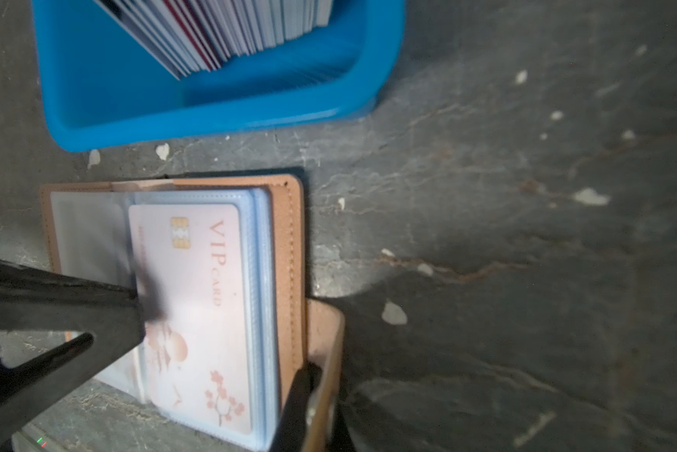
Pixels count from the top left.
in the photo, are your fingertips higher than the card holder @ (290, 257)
No.
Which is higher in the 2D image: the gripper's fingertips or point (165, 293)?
Point (165, 293) is higher in the 2D image.
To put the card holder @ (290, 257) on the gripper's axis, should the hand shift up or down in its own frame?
The gripper should go up.
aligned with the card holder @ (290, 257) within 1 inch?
no
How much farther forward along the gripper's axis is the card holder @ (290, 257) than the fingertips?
Estimated 1.5 centimetres.
